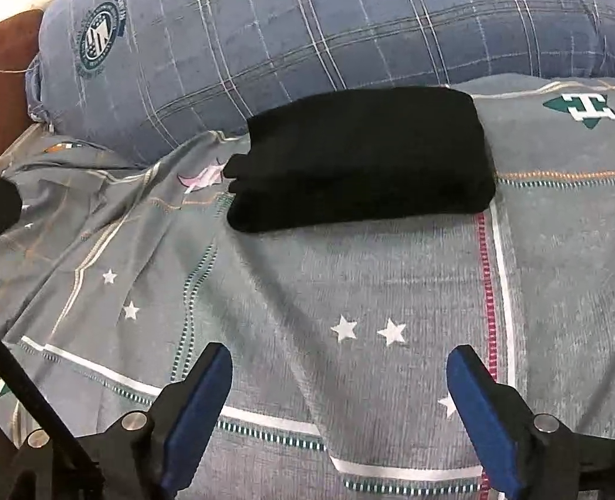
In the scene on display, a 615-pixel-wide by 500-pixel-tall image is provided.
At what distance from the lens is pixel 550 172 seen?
0.23m

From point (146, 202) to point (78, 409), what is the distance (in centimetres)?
26.6

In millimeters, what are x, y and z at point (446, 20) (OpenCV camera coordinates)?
(188, -325, 409)

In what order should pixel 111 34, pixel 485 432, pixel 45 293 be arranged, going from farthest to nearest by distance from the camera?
1. pixel 111 34
2. pixel 45 293
3. pixel 485 432

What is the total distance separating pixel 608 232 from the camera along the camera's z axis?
0.18 meters

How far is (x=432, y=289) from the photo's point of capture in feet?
0.69

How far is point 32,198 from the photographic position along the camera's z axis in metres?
0.48

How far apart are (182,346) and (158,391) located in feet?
0.12

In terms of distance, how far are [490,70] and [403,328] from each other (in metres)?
0.44

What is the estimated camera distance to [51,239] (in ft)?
1.56

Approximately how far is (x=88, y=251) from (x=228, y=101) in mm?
313

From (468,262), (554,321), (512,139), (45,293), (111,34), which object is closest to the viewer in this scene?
(554,321)

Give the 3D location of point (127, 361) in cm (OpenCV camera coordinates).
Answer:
(-14.7, 8.8, 25.7)

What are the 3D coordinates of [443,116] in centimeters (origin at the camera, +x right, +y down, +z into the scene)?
(11.4, -11.4, 27.8)

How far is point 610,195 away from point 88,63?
2.672 ft

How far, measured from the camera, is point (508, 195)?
23.3 centimetres

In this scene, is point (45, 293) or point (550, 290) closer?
point (550, 290)

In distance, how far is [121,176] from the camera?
0.61 meters

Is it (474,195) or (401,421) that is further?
(474,195)

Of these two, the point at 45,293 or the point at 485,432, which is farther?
the point at 45,293

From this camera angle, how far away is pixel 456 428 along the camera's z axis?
0.16 m

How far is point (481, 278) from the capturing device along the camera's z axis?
0.20 metres

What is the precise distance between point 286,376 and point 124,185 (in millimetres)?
521
